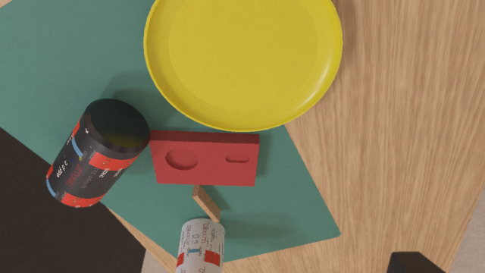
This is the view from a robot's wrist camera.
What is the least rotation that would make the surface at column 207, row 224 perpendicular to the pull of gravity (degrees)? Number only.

90

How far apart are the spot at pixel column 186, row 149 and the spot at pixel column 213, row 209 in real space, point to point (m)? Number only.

0.119

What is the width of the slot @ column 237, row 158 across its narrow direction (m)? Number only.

0.014

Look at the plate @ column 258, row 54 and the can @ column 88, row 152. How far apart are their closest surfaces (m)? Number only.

0.036

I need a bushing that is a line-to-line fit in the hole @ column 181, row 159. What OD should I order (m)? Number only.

0.038

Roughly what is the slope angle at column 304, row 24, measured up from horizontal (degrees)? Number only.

0

